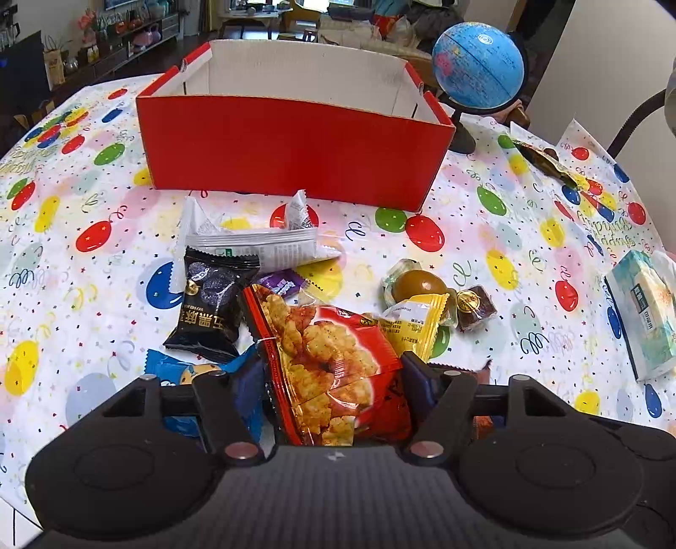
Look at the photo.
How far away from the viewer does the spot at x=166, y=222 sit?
~261 millimeters

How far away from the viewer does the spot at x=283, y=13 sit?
~2730 millimeters

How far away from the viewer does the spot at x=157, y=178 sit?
~272 millimeters

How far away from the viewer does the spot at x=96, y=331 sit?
~191 millimeters

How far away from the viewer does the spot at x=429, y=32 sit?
~1450 millimeters

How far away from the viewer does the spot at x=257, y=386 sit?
~115 millimeters

